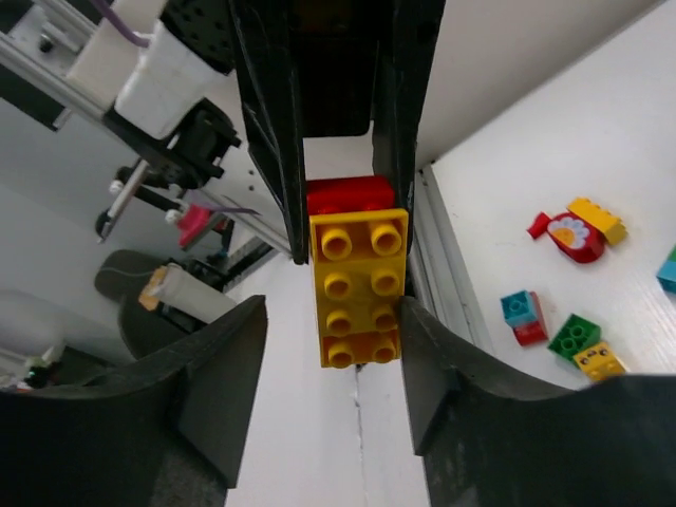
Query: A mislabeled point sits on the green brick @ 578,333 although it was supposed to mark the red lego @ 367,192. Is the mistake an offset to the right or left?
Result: right
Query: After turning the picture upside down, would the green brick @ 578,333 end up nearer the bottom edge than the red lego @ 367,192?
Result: no
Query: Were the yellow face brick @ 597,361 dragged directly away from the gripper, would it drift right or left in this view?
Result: right
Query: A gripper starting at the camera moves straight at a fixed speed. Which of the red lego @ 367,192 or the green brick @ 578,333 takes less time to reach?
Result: the red lego
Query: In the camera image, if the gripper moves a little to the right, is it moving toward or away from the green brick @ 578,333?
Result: toward
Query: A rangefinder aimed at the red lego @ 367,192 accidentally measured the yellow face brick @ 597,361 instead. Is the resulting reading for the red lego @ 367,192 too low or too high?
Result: too high
